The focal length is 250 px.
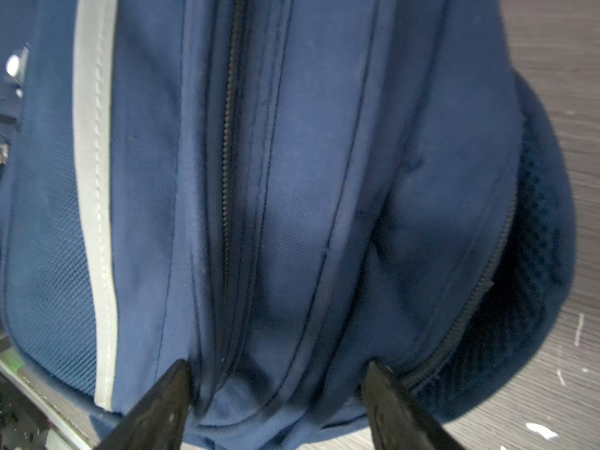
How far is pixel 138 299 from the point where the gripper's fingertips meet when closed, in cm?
5.7

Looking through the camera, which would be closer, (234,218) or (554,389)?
(234,218)

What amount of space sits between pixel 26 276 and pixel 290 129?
0.385 ft

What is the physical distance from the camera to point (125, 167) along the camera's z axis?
0.074 m

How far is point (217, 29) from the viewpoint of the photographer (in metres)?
0.061

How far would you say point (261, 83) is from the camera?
0.067m

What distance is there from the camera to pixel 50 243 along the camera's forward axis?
0.088 meters

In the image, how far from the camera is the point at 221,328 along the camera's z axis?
0.080 metres

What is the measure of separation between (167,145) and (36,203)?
0.062 m

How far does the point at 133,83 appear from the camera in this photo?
0.069 m

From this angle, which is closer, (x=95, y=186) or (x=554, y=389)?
(x=95, y=186)

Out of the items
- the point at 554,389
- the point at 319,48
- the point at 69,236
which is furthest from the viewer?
the point at 554,389

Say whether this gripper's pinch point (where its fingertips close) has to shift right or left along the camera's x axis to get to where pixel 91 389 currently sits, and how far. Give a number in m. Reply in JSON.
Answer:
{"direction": "left", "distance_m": 0.076}

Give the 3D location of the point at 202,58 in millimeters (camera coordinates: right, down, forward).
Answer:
(-24, -38, 60)

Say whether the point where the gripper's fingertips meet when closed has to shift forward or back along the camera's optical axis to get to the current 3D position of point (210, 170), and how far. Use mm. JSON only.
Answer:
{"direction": "back", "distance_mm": 26}

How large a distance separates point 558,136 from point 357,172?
0.495 ft

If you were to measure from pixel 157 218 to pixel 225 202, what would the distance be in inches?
0.96

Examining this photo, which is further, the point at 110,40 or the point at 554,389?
the point at 554,389

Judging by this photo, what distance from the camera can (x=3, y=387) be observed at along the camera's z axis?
0.284 metres

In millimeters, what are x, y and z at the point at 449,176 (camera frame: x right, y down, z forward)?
(46, -14, 82)

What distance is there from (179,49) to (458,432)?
227mm

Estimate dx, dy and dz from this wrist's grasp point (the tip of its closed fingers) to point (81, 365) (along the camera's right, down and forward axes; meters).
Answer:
(-0.079, 0.002, 0.000)

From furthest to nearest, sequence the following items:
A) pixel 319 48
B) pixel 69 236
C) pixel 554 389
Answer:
pixel 554 389 > pixel 69 236 > pixel 319 48

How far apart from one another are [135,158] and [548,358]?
0.219 metres

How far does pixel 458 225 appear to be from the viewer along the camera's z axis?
85mm

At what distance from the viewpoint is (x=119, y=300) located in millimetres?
87

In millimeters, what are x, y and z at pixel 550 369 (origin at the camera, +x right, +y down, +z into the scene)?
(137, 74, 148)
